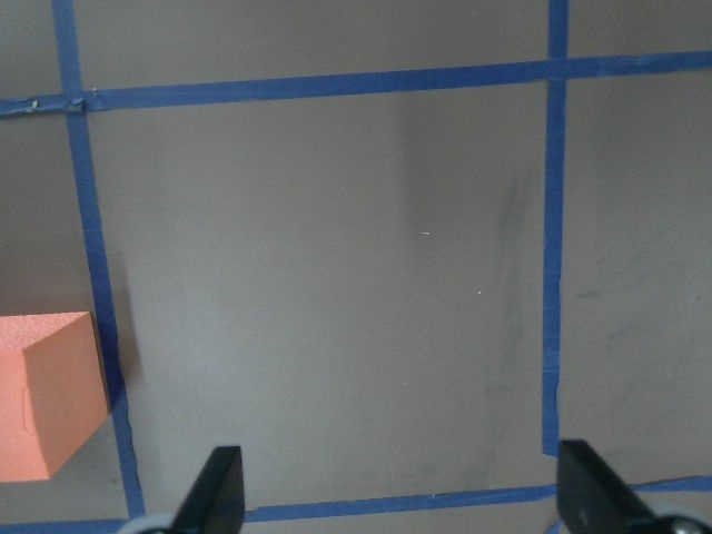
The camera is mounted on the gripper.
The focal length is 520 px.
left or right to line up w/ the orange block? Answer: left
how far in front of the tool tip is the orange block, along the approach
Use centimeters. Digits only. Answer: 8.2
